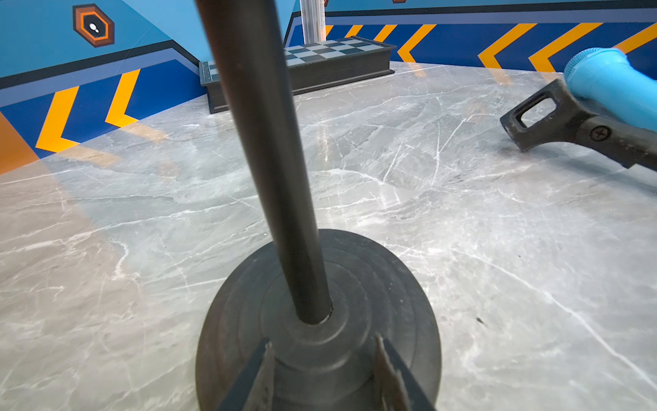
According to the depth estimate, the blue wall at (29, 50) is 294 mm from the camera.
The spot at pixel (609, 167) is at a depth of 213 mm.
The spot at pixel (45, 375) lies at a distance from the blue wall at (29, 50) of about 372 mm.
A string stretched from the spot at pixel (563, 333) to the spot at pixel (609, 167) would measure 174 mm.
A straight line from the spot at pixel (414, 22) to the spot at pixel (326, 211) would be 532 mm long.
